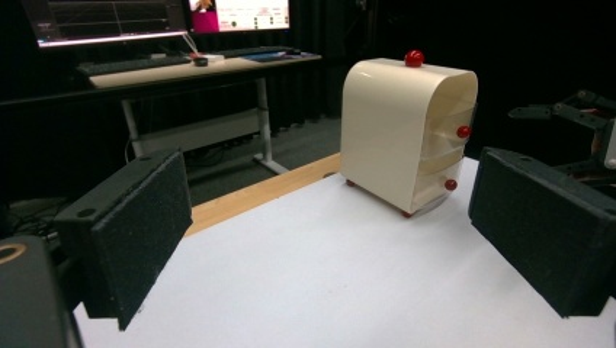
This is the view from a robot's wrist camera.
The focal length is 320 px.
* **pixel column 157, row 118 distance from lens:** 190 centimeters
* **nearest to cam (pixel column 594, row 253|the cabinet at column 407, row 131):** Pixel column 594, row 253
* **depth of pixel column 272, row 106:** 249 centimeters
* **more distant of pixel column 343, row 125 / pixel column 302, row 21:** Pixel column 302, row 21
* **d(the cabinet at column 407, row 131, pixel column 343, row 125):** 12 centimeters
* **viewer distance to pixel column 209, row 255:** 41 centimeters
* **3D dist pixel column 157, row 118 to pixel column 272, row 106:** 88 centimeters
* **pixel column 23, row 77 depth (from camera):** 145 centimeters
